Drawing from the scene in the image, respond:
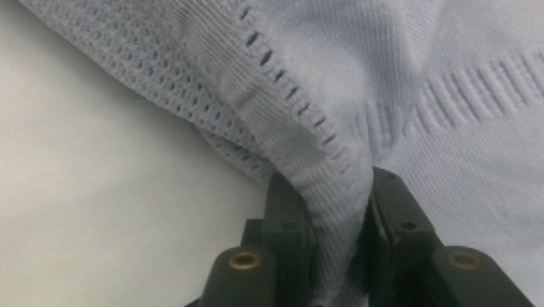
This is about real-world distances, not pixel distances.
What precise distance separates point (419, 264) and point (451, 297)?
1.3cm

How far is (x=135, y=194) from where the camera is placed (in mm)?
110

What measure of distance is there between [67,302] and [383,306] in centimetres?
7.5

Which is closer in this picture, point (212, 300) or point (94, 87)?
point (212, 300)

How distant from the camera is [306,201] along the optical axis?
8.6 cm

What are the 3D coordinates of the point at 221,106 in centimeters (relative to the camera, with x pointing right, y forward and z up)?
(-1.1, 9.2, 1.1)

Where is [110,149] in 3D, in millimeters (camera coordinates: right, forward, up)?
(-45, 112, 1)

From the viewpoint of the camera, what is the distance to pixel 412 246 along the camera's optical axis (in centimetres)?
7.3

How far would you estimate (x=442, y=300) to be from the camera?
62mm

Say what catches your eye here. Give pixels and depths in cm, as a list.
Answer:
- garment (451,103): 10.5 cm

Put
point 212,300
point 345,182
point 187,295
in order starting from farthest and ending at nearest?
point 187,295, point 345,182, point 212,300

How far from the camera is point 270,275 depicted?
0.219ft

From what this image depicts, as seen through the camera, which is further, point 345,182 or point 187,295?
point 187,295

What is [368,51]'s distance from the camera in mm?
93

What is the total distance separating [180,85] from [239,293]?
0.167 ft

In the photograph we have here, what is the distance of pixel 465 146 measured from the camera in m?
0.104

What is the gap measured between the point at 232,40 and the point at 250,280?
0.048 metres

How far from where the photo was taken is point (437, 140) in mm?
103
